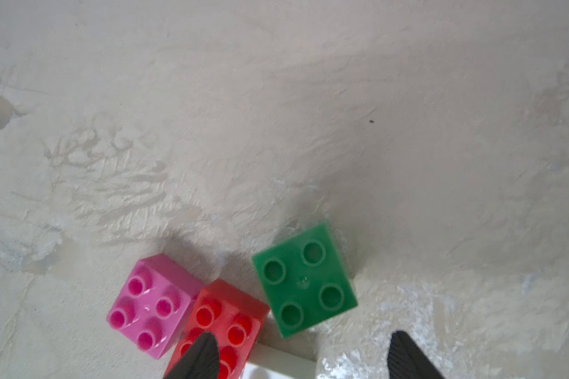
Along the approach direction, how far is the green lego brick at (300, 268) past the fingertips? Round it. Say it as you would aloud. Three centimetres.
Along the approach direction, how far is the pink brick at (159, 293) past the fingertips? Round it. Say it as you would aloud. Four centimetres.
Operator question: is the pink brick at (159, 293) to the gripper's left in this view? Yes.
